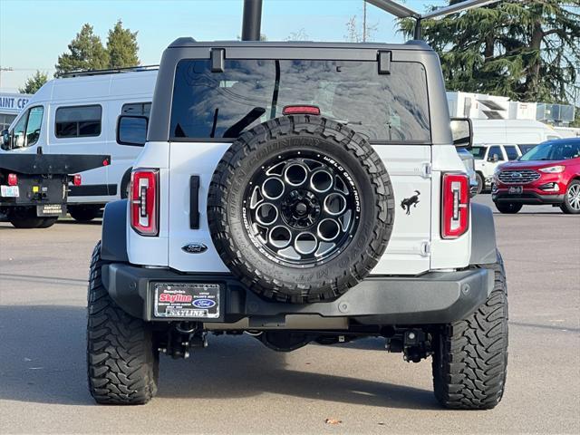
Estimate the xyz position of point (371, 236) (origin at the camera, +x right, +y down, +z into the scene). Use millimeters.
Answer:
(401, 92, 5480)

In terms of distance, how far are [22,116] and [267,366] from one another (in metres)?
17.2

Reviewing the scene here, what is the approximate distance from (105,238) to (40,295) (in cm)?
519

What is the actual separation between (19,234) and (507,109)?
2532 cm

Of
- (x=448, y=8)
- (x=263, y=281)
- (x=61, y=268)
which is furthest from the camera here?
(x=448, y=8)

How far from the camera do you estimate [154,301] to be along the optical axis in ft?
18.7

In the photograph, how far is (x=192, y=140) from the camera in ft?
19.4

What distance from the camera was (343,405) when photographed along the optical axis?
20.8ft

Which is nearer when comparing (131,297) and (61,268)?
(131,297)

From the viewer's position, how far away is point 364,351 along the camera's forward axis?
26.7 ft

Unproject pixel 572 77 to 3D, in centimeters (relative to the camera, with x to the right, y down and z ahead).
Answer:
(1533, -760, 6025)

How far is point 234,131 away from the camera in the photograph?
597cm

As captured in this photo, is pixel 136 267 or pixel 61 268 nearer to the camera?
pixel 136 267

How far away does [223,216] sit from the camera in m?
5.46

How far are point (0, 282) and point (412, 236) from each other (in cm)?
760

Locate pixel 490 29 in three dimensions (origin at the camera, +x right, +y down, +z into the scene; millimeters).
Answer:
(10406, -9748, 57531)

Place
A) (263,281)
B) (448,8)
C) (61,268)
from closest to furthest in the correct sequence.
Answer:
1. (263,281)
2. (61,268)
3. (448,8)

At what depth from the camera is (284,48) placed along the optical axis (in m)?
6.08

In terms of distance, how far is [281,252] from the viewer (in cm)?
555

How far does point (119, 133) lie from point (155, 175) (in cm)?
146

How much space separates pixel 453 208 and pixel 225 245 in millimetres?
1272

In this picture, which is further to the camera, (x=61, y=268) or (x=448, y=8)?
(x=448, y=8)

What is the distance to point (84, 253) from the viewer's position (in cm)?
1554
